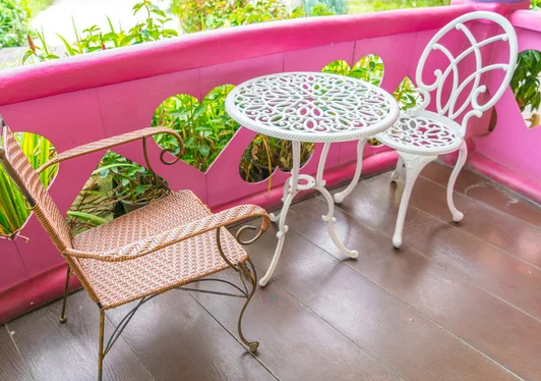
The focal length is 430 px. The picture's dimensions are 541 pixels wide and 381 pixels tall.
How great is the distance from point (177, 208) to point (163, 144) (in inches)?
20.2

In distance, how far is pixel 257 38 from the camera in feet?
5.58

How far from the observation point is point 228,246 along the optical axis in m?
1.28

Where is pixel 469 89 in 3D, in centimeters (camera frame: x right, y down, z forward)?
(113, -58, 246)

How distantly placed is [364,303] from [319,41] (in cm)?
112

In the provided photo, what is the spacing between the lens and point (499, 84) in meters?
2.40

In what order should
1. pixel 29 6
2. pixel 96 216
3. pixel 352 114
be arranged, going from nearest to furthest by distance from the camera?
pixel 352 114, pixel 96 216, pixel 29 6

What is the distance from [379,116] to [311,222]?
0.73 meters

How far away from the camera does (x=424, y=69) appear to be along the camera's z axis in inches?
91.1

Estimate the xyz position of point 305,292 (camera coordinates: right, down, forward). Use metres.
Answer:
(0.14, 0.41, 1.70)

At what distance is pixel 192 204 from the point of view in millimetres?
1463

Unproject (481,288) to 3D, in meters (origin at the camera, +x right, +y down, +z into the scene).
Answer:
(0.87, 0.40, 1.76)

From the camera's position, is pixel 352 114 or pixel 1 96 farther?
pixel 352 114

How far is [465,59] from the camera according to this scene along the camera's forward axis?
2431 mm

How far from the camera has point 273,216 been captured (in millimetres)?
2041

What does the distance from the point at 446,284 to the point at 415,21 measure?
4.19 feet

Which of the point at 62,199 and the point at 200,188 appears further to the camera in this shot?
the point at 200,188

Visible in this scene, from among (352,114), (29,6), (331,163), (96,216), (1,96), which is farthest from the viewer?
(29,6)

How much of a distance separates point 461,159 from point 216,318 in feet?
4.30

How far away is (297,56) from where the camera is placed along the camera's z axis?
1880 mm

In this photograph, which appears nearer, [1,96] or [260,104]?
[1,96]

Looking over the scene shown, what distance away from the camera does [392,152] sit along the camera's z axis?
2578 millimetres

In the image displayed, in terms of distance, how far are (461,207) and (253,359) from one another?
1.43 meters
